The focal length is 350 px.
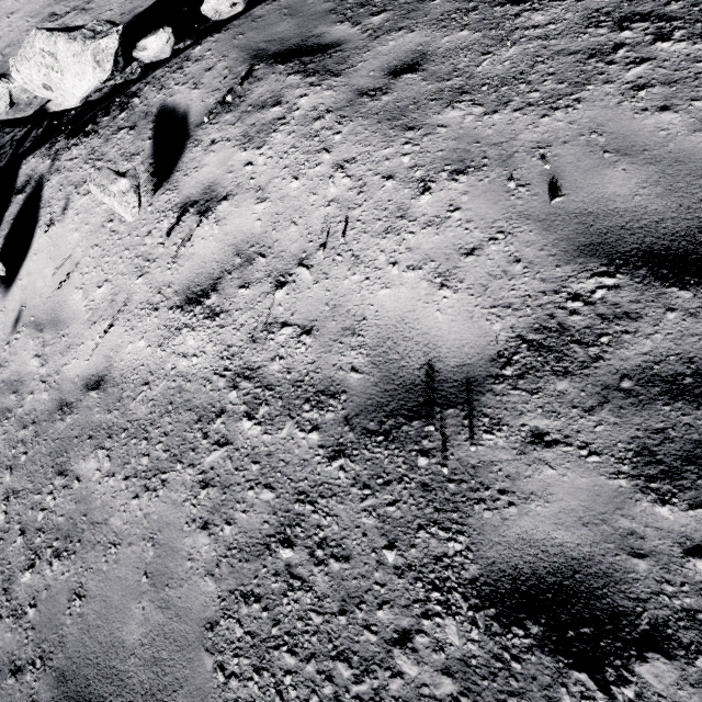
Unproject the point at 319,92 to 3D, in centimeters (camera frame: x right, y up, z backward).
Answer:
(-30, 248, -337)

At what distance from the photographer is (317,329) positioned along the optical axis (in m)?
2.61

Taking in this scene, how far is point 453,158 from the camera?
262 centimetres

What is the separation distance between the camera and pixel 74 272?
13.4 ft

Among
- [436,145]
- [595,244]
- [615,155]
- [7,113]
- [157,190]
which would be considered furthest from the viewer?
[7,113]

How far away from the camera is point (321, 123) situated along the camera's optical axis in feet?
10.5

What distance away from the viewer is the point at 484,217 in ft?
7.72

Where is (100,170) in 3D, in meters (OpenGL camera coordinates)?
(-2.47, 1.78, -3.46)

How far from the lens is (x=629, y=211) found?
211 cm

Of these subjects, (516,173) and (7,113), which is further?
(7,113)

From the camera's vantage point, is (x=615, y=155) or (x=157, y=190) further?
(x=157, y=190)

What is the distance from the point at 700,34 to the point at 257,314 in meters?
3.85

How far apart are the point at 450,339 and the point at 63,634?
3.21 meters

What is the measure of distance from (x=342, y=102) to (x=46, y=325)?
4.01 m

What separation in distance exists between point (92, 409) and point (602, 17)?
550 cm

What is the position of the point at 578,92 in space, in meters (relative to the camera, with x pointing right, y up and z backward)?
(1.68, 1.90, -2.58)

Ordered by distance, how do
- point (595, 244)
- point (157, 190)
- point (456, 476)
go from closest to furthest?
point (456, 476) < point (595, 244) < point (157, 190)

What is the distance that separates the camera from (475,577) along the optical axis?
1.68 meters

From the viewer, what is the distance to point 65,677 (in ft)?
7.22

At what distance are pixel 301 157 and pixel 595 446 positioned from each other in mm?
3135

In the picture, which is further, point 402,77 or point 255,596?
point 402,77

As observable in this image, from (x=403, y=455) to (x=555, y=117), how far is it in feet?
8.62

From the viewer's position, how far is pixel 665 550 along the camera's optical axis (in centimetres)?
148
